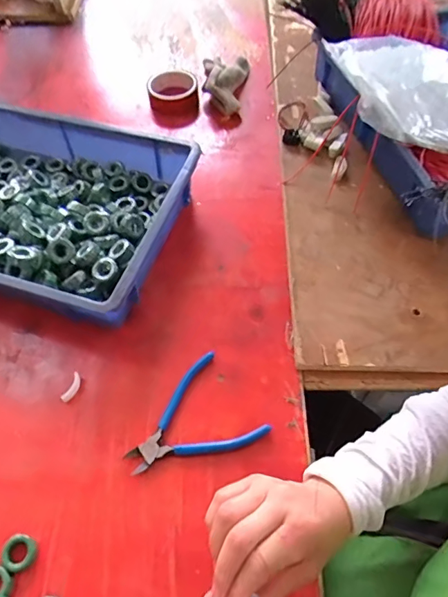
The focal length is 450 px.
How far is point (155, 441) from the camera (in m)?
0.489
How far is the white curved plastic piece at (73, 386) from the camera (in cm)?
52.0
